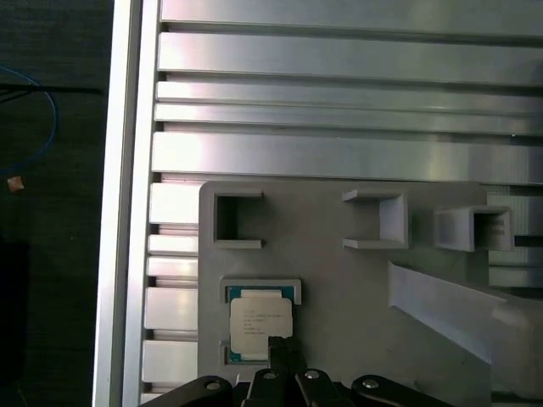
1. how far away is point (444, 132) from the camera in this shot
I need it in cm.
26.0
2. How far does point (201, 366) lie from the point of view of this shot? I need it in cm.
24.4
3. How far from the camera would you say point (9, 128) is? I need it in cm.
112.9
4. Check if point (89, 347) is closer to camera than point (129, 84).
No.
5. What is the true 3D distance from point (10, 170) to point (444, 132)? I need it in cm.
133.7
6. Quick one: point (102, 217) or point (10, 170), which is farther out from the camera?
point (10, 170)
